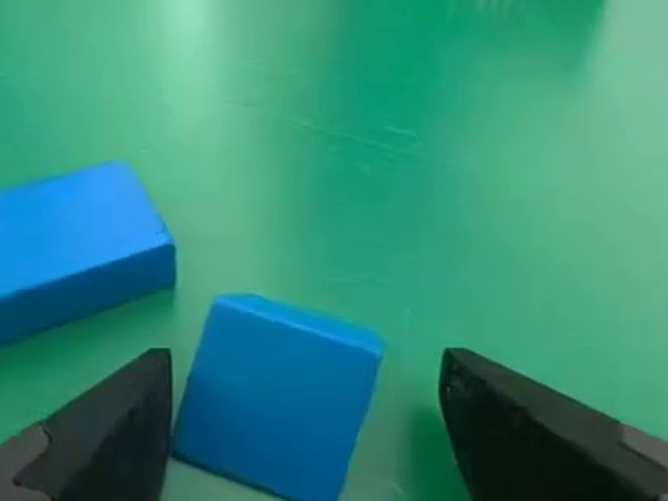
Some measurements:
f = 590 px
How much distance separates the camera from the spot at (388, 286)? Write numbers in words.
Five inches
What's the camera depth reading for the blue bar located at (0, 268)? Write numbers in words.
Four inches
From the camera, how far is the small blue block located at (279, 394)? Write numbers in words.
Four inches
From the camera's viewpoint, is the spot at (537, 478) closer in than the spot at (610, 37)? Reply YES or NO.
YES
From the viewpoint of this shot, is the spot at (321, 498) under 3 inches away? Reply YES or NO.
NO
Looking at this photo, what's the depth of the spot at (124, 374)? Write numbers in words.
Three inches
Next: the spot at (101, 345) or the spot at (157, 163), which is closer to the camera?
The spot at (101, 345)
